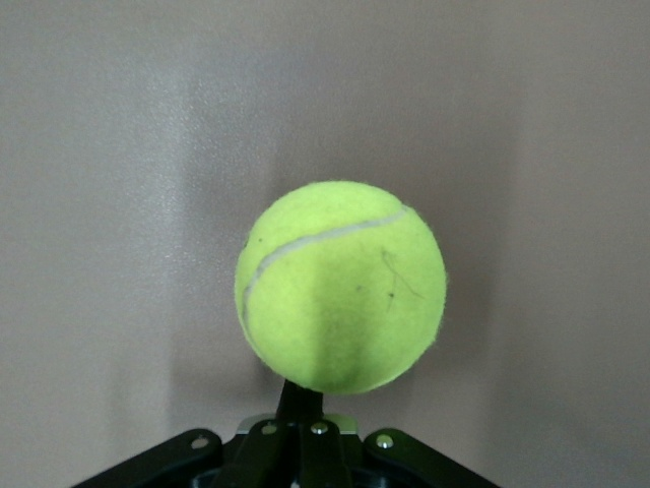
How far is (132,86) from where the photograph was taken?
0.14m

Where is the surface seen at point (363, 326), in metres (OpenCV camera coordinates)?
(0.009, 0.021, 0.107)

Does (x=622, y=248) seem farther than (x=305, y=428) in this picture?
Yes

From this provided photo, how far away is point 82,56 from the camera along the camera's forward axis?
13.3cm

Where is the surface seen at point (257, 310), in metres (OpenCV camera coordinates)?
(-0.019, 0.017, 0.108)

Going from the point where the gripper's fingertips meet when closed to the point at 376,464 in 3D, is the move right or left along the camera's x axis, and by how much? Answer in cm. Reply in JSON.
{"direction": "right", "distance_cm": 2.3}

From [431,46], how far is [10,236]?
0.17 m

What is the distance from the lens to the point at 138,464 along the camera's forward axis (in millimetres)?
101

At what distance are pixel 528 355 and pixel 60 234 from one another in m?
0.18

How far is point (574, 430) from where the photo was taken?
165mm

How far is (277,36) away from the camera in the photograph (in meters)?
0.14

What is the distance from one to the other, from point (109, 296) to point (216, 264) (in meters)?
0.04

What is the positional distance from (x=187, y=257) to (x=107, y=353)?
48 millimetres

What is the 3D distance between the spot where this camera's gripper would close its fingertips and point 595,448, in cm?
12.7

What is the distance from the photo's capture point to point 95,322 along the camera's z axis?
14.6 cm

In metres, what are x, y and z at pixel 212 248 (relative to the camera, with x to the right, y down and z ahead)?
(-0.043, 0.000, 0.146)

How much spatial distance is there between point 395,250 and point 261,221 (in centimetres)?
3.9

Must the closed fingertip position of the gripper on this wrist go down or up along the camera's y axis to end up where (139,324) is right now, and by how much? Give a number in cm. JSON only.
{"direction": "up", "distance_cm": 3.3}

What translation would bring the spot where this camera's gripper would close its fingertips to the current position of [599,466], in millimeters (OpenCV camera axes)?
(128, 32, 5)

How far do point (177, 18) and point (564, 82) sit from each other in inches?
5.57

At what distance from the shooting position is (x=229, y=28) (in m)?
0.14

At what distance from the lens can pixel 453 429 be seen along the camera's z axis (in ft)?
0.53

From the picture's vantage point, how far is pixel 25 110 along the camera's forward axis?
13.4 centimetres

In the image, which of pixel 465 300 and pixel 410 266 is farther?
pixel 465 300
